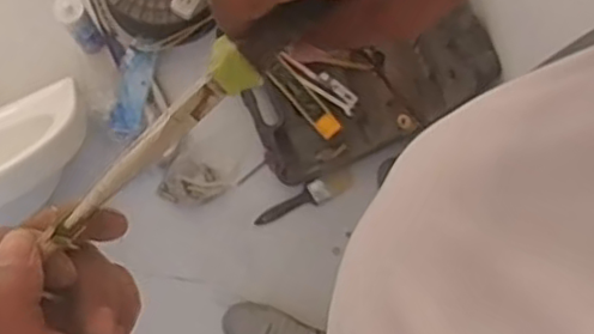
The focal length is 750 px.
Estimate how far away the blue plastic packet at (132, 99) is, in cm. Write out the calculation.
Endpoints: (141, 50), (123, 140)
Real span: about 16.8 cm
Apparent span = sqrt((141 - 123)^2 + (140 - 50)^2) = 92 px
Distance = focal length * real span / apparent span = 750 * 16.8 / 92 = 137.0 cm
